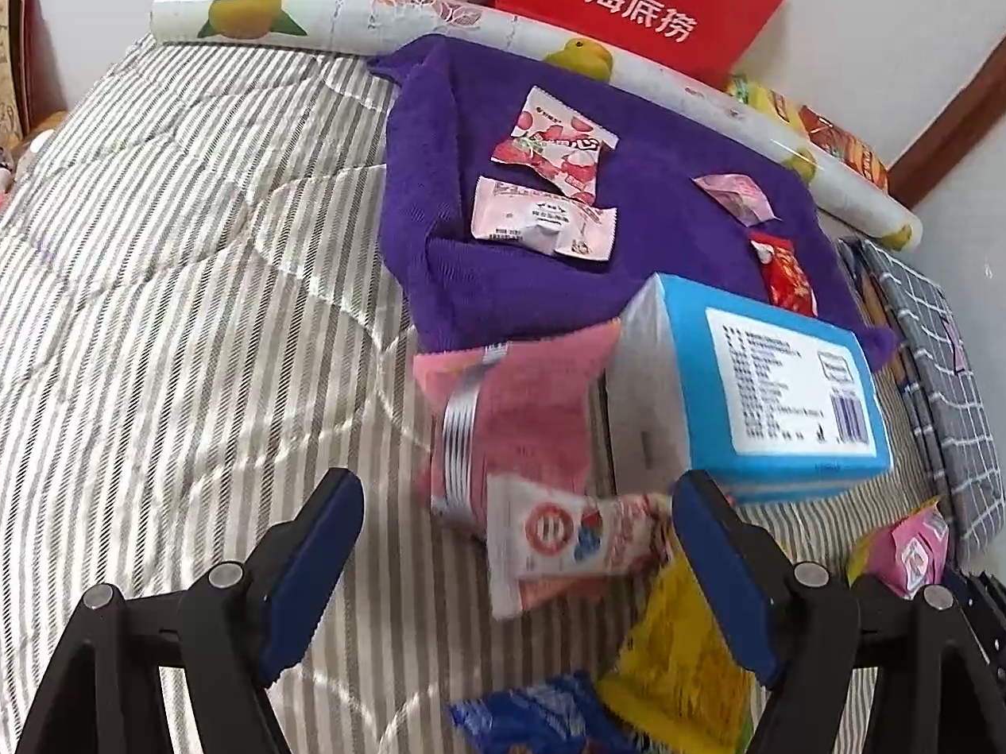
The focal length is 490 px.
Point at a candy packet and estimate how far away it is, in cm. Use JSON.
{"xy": [550, 224], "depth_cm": 23.6}
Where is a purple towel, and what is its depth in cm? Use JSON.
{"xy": [470, 292], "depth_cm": 19.2}
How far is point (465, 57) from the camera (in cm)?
28.8
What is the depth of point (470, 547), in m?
0.172
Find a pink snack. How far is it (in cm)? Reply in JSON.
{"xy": [740, 195], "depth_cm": 33.9}
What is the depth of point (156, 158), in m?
0.203
